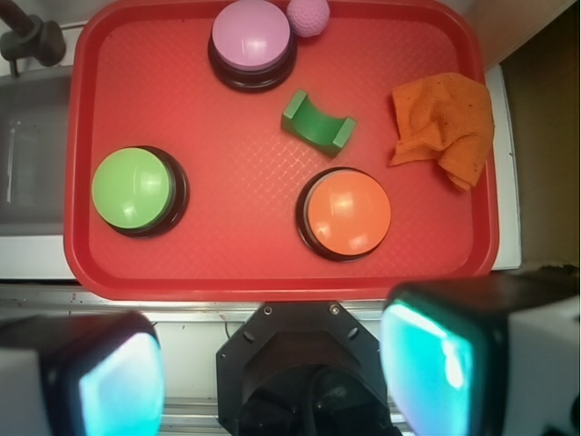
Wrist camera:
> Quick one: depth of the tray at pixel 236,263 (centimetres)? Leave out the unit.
28.1
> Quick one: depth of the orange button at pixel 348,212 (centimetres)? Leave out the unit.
25.0
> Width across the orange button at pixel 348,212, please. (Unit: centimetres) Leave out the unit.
7.1
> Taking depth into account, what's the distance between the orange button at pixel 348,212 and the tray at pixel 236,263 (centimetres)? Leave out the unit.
11.2
